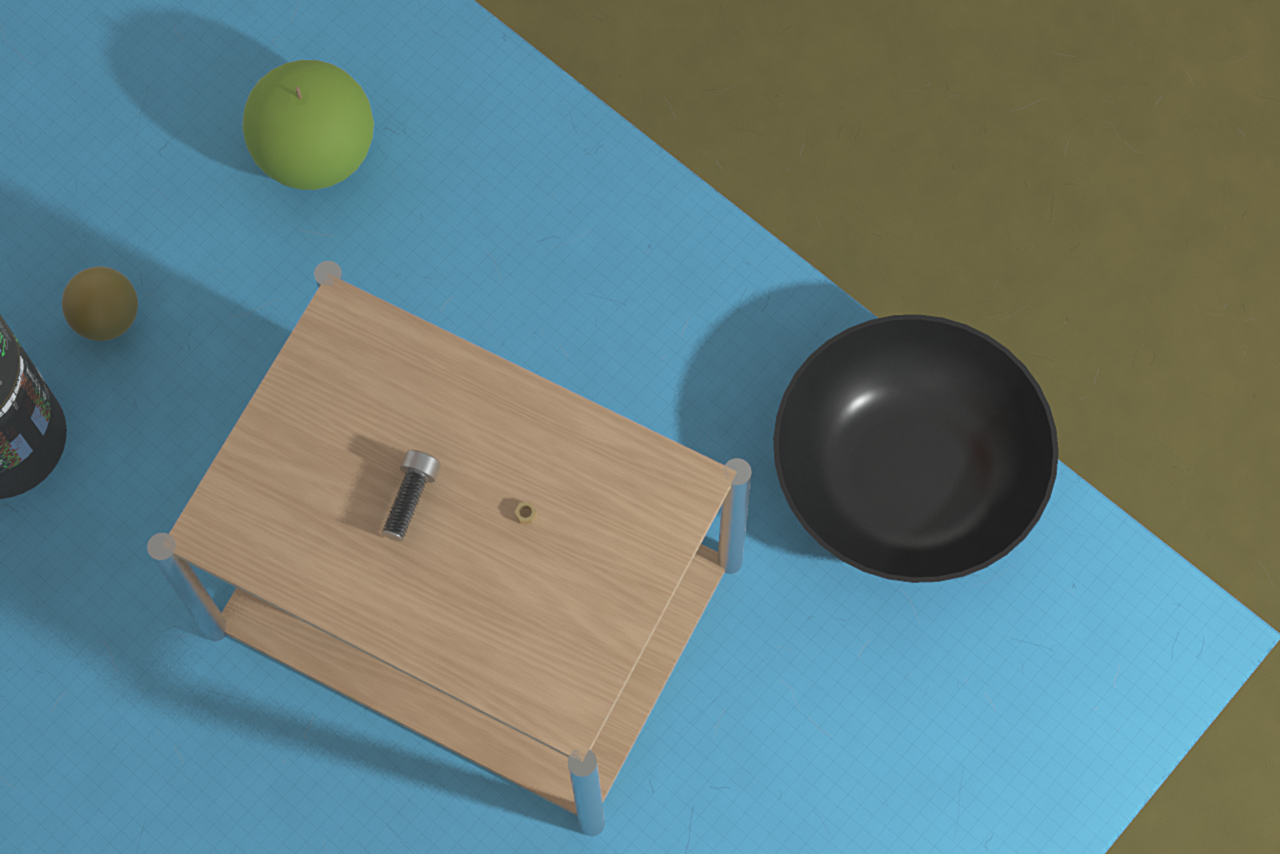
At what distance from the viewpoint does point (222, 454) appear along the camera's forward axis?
1.24 m

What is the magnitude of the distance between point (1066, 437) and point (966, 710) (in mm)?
804

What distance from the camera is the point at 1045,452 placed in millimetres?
1359

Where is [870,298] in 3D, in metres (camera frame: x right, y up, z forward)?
(0.202, 0.113, 2.163)

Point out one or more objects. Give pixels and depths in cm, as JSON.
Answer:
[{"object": "nut", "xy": [522, 507], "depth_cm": 122.4}, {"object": "bolt", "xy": [410, 491], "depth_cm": 121.6}]

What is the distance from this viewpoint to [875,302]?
2.16 metres

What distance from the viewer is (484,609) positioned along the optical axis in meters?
1.21

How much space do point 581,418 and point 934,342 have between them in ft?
0.81

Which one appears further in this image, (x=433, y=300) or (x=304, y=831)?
(x=433, y=300)

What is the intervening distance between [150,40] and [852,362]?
47.3cm

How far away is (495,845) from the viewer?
1327 mm

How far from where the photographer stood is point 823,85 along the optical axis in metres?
2.23

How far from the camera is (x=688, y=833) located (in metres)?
1.33

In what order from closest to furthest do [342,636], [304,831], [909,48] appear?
[342,636] → [304,831] → [909,48]

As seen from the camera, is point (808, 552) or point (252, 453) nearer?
point (252, 453)

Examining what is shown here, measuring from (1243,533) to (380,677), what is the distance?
98.4cm

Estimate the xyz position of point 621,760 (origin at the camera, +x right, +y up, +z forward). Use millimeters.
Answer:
(-10, -181, 1335)

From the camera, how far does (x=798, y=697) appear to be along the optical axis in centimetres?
135.3
